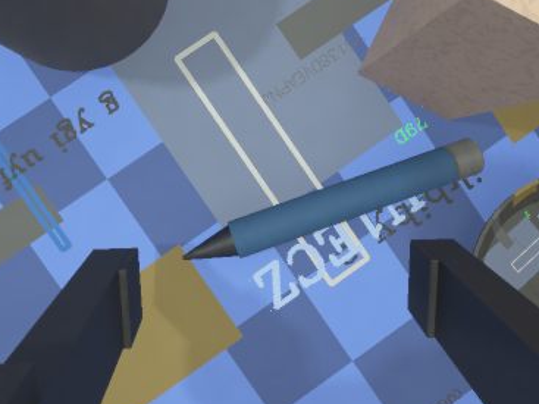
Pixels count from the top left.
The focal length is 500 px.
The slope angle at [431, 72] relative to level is 90 degrees.
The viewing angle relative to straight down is 6 degrees.
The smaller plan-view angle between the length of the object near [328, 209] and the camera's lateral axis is 19 degrees.
